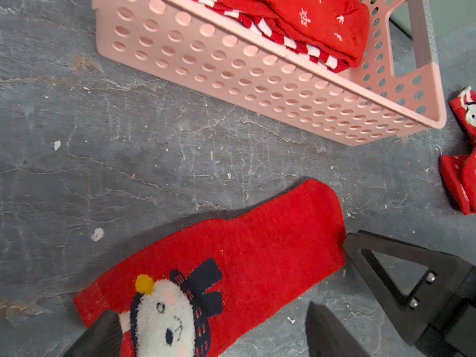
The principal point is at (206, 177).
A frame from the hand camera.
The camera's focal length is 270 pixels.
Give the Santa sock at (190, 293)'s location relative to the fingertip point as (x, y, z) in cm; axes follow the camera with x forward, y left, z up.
[8.1, 1.4, -2.3]
